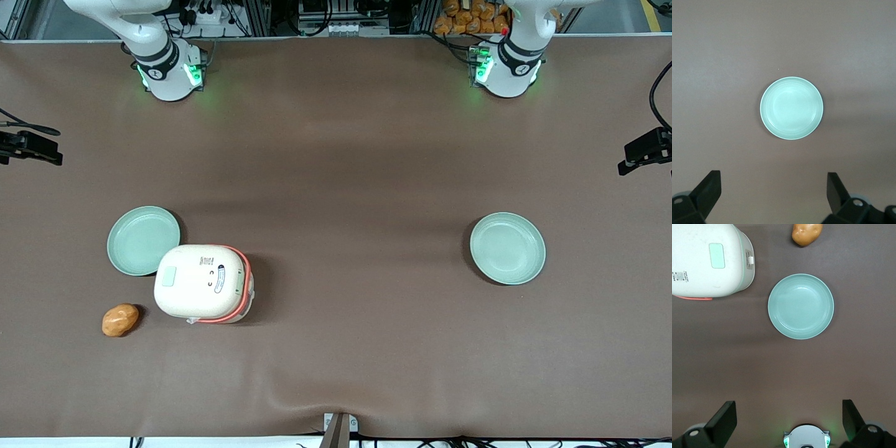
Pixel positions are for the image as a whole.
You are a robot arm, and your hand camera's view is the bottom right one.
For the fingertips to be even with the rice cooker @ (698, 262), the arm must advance 21.4cm.
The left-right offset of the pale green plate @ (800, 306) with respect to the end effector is 0.2cm right.
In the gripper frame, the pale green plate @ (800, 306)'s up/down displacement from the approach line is 9.2cm up.
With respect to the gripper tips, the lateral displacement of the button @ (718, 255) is 15.4cm left.
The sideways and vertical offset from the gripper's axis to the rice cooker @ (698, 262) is 19.4cm left and 17.2cm up.
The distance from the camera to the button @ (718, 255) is 34.4cm.
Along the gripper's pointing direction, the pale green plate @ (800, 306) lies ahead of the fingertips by 41.5cm.
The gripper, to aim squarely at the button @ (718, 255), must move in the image up.
